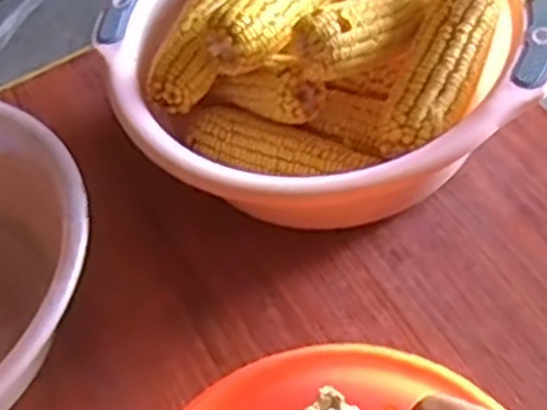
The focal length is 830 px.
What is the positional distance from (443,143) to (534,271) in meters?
0.114

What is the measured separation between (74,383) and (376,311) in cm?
19.8

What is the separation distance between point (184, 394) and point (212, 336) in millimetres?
42

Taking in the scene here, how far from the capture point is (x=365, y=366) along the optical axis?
493mm

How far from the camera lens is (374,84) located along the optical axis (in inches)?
23.36

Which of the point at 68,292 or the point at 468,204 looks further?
the point at 468,204

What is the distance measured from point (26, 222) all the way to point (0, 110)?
0.092 m

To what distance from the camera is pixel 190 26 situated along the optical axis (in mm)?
569

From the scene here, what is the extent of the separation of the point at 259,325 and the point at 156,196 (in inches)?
5.17

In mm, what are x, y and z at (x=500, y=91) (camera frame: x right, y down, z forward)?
(136, -69, 497)

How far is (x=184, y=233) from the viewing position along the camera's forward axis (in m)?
0.591

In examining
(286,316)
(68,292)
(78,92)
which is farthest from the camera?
(78,92)

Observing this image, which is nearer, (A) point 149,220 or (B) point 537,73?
(B) point 537,73

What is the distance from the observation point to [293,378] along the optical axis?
50.1 cm

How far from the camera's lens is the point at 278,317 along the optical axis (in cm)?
54.5

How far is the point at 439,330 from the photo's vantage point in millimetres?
523

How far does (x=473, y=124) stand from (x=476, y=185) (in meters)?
0.102

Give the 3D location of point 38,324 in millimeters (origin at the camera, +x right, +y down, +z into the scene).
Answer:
(-132, 67, 468)

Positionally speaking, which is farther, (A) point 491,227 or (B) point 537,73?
(A) point 491,227

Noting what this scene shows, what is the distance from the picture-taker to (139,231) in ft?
1.931

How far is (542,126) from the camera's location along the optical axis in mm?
599

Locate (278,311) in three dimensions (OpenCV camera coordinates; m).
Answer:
(0.003, 0.070, 0.548)

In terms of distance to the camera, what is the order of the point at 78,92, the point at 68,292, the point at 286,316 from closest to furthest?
the point at 68,292, the point at 286,316, the point at 78,92
